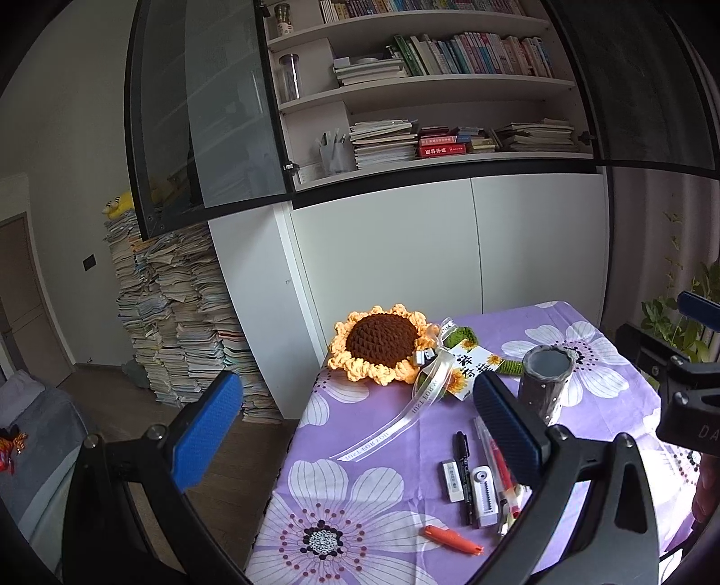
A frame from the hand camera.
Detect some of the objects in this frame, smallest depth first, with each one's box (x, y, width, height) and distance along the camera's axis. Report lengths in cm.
1. red pen: [490, 438, 30, 81]; 20.9 cm
2. white eraser: [442, 460, 22, 43]; 25.9 cm
3. gray cylindrical pen holder: [518, 346, 57, 79]; 26.4 cm
4. white ribbon: [331, 348, 123, 113]; 37.2 cm
5. white greeting card: [446, 339, 58, 61]; 41.8 cm
6. crocheted sunflower: [328, 304, 111, 82]; 46.1 cm
7. book: [418, 135, 52, 12]; 66.0 cm
8. book: [418, 144, 49, 14]; 67.5 cm
9. newspaper stack: [106, 210, 176, 213]; 98.6 cm

